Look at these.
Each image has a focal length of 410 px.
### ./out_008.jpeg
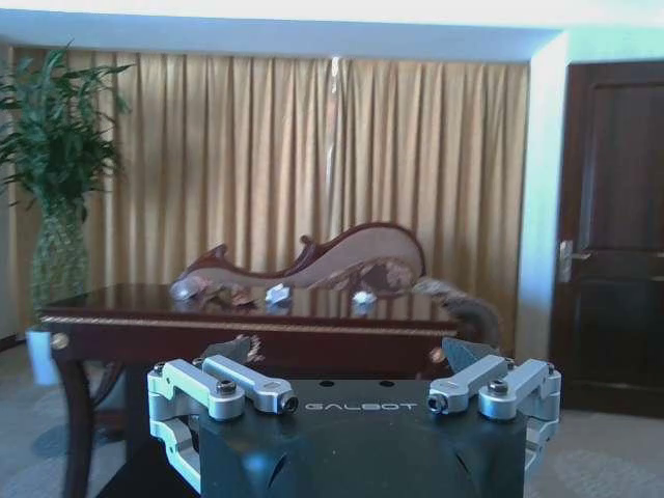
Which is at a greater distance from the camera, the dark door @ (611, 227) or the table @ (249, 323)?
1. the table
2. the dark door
2.

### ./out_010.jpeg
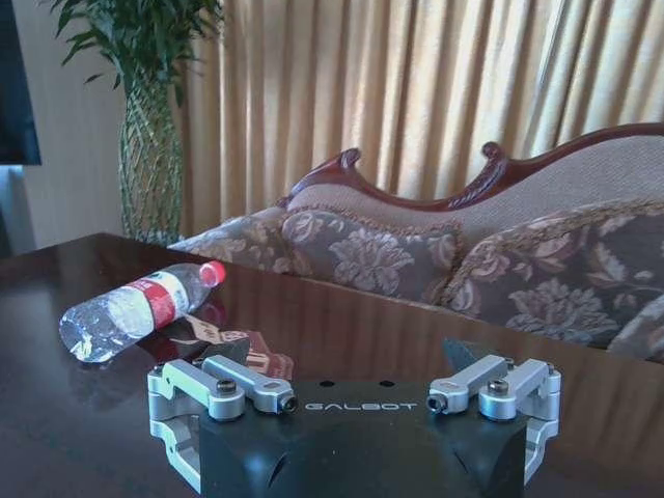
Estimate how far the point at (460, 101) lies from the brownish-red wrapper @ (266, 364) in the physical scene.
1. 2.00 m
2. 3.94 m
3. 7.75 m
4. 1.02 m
1.

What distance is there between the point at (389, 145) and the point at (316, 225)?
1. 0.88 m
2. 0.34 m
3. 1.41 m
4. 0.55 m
1.

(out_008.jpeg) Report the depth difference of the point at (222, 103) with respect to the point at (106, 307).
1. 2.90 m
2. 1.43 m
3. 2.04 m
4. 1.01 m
3.

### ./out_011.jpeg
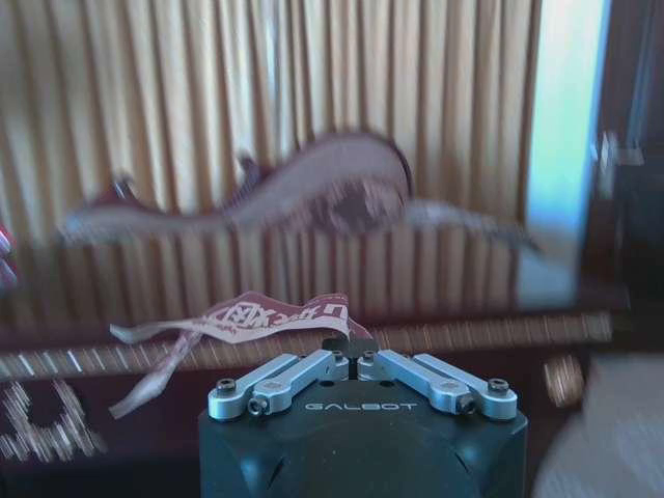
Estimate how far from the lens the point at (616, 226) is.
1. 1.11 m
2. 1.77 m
2.

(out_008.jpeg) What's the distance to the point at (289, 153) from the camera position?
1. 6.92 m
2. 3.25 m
2.

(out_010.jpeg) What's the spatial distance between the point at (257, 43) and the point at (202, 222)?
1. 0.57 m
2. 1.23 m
2.

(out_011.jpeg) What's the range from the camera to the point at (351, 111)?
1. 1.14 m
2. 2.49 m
2.

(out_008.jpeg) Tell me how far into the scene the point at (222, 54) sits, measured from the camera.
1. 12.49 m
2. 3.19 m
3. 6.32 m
2.

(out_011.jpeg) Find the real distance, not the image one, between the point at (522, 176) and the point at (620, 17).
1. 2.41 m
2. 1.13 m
2.

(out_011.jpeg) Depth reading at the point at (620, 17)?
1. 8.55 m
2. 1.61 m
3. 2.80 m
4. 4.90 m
2.

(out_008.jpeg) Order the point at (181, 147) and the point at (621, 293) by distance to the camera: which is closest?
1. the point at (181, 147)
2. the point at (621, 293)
2.

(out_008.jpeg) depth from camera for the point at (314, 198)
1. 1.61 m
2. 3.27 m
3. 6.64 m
2.

